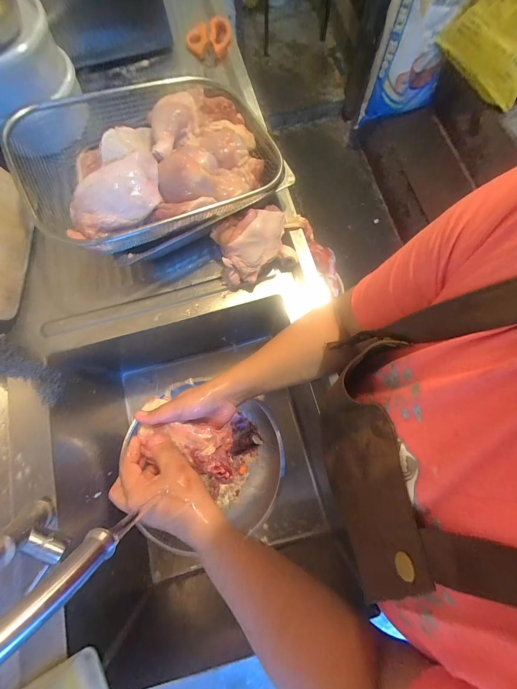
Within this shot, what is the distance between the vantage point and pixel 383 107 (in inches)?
49.98

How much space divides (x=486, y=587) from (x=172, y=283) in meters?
0.475

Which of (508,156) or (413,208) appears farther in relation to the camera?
(413,208)

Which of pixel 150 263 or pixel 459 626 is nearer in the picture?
pixel 459 626

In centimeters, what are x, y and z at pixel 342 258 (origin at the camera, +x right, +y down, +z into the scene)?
(49.9, -51.2, 148.7)

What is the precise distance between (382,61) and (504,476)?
1869mm

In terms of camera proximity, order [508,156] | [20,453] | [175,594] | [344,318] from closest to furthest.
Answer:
[344,318]
[20,453]
[175,594]
[508,156]

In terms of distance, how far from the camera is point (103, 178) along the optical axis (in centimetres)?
32.9

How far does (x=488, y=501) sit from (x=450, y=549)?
38 millimetres

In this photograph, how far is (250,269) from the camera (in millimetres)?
398

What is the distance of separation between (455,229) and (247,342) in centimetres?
46.5

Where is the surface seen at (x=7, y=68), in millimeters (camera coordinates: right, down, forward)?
(-443, -487, 440)

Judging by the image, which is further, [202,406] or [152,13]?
[152,13]

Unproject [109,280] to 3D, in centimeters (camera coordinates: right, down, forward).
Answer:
(-26.4, -11.3, 44.2)

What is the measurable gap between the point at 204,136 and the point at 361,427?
49.4 centimetres

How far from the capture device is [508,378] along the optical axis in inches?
5.75

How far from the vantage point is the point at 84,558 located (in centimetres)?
14.9

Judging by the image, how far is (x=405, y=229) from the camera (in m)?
1.460

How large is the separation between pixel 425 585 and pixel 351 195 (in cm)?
169.0

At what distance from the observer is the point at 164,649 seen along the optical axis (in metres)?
0.403

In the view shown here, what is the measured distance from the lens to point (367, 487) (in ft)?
0.723

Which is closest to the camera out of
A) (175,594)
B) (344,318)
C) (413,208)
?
(344,318)

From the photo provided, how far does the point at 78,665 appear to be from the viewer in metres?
0.297
